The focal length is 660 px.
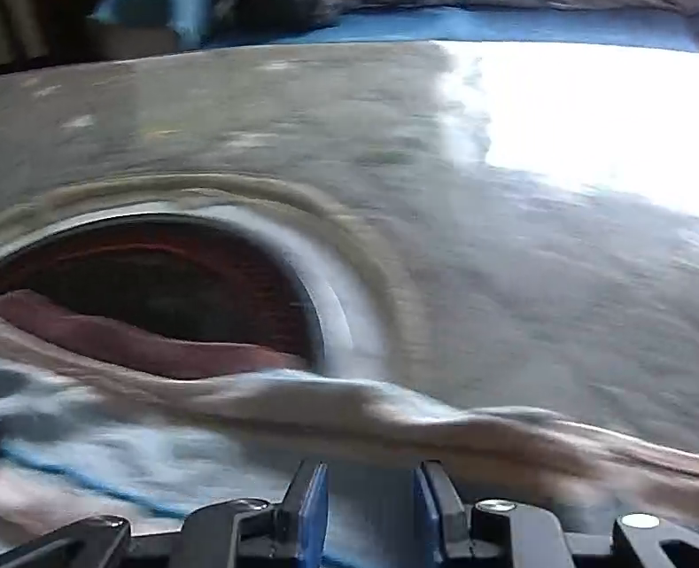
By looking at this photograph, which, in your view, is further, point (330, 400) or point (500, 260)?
point (500, 260)

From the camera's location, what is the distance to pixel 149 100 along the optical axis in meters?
0.437

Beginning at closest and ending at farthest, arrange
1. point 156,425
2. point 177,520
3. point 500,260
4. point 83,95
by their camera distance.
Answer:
point 177,520 < point 156,425 < point 500,260 < point 83,95

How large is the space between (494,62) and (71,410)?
32.8 cm

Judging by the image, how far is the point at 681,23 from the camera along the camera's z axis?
51.31 inches

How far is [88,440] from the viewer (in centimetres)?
20.5

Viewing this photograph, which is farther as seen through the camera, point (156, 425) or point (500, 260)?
point (500, 260)

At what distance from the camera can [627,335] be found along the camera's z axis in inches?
8.42

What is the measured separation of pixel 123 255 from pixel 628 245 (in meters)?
0.227

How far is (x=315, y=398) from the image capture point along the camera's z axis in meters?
0.192

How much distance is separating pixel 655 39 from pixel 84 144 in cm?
125.4

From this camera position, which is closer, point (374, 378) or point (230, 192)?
point (374, 378)

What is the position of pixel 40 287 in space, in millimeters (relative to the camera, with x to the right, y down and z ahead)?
(-149, 0, 294)

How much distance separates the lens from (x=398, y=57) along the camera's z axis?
429mm

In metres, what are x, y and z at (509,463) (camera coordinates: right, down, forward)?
(0.042, 0.047, 0.166)

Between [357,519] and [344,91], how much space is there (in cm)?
29.0

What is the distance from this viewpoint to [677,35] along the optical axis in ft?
4.091

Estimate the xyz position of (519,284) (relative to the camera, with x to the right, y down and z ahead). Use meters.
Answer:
(0.063, 0.000, 0.241)

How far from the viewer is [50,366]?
0.228 metres

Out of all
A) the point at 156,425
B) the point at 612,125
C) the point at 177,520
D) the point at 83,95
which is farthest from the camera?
the point at 83,95

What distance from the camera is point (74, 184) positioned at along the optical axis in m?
0.361

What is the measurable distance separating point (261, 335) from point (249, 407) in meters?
0.052

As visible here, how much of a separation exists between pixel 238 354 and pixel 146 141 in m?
0.216
